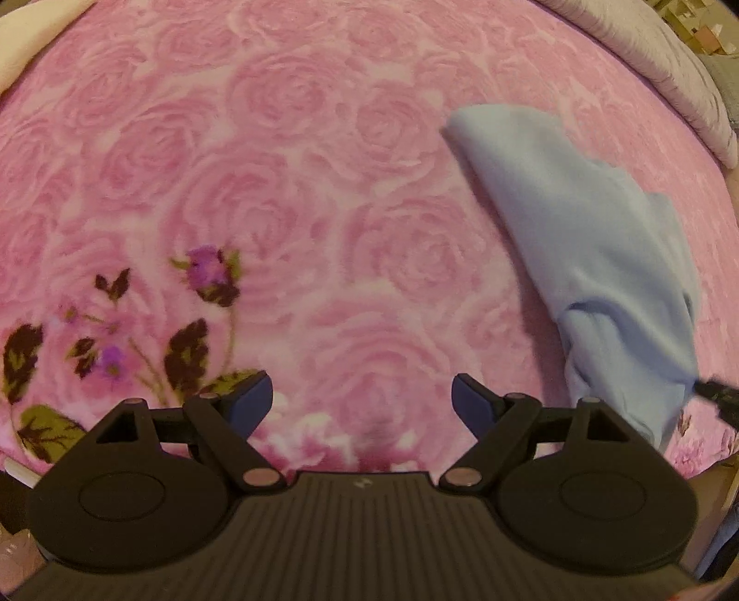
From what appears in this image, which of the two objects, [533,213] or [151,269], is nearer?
[151,269]

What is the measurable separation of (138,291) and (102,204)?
3.14 inches

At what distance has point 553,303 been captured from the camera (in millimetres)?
260

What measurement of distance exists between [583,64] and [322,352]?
68.7 cm

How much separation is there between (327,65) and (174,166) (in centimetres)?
18.0

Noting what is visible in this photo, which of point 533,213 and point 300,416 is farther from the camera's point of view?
point 533,213

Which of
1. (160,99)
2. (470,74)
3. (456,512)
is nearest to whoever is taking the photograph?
(456,512)

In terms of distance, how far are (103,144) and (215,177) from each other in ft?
0.377

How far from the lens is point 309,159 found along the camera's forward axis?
25.5cm

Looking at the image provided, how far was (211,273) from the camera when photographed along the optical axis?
213mm

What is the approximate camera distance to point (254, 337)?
8.31 inches

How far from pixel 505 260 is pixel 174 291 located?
260mm

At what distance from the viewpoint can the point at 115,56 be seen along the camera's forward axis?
22.6 cm

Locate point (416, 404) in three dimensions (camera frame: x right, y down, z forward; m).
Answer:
(0.038, 0.079, 0.230)

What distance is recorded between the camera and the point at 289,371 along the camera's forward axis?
8.35 inches

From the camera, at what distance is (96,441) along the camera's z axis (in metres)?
0.061

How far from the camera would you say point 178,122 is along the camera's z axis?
0.761 ft

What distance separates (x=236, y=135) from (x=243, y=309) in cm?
14.2

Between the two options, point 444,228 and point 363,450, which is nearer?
point 363,450

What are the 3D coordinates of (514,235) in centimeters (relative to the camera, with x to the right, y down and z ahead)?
(13.5, -5.0, 28.4)

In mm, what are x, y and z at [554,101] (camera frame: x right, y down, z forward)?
(271, -269, 378)

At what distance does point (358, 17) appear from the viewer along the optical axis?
0.319m

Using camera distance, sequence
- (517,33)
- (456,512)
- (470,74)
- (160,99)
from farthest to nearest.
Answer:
(517,33) → (470,74) → (160,99) → (456,512)
